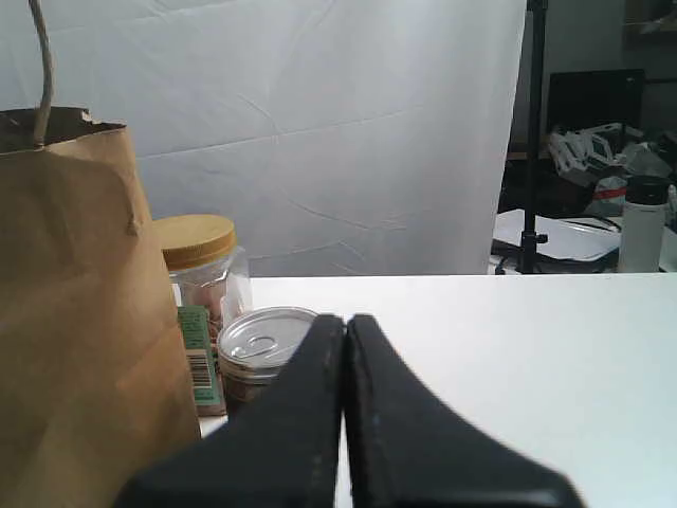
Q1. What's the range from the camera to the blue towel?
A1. This image doesn't seem to have a blue towel in it.

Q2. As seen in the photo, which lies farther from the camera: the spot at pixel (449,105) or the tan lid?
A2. The spot at pixel (449,105) sits farther back.

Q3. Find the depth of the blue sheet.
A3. I'd need a view that shows the blue sheet, and this one doesn't.

